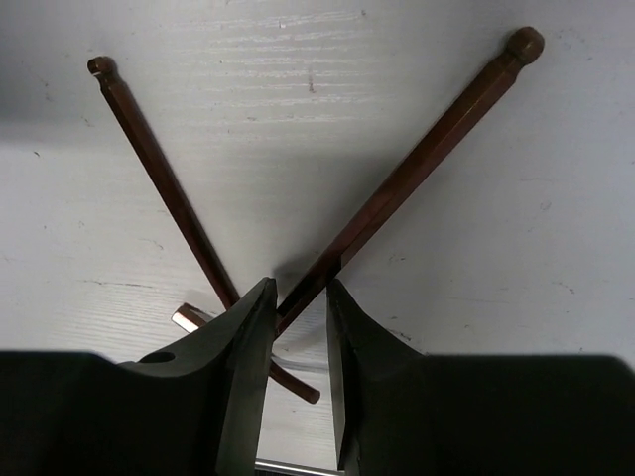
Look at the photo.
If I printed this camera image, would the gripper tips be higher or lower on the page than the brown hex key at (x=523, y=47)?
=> lower
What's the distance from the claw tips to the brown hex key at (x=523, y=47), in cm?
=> roughly 10cm
